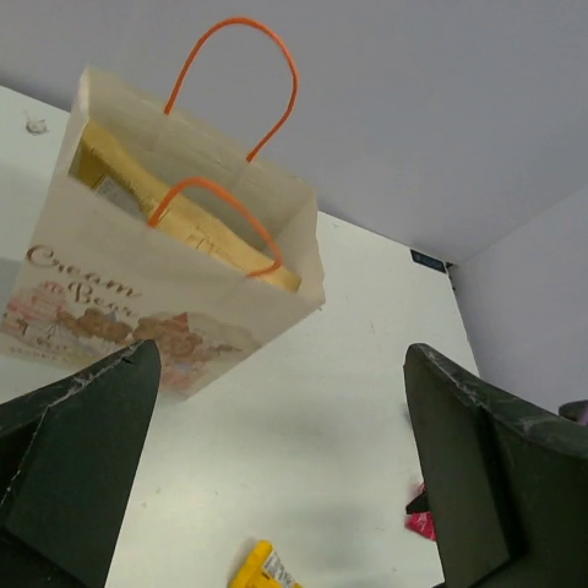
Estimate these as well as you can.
Operator: Would a move to the left bring the gripper in line with the gold chip bag at x=108, y=170? Return JSON.
Robot: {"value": true}
Operator: How far is it, along the gripper's heading, from the fingertips to the yellow candy packet at x=266, y=564 in millimeters? No need to be exact. Return JSON.
Robot: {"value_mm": 20}
Operator: Which way is the yellow candy packet at x=266, y=564 from the fingertips, left or right, and how far in millimeters? No need to be exact. Return JSON. Positive means left.
Robot: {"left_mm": 27}
Operator: How far does the TCP still need to travel forward to reach the level of the gold chip bag at x=108, y=170 in millimeters? No need to be exact. Return JSON.
Robot: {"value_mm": 227}
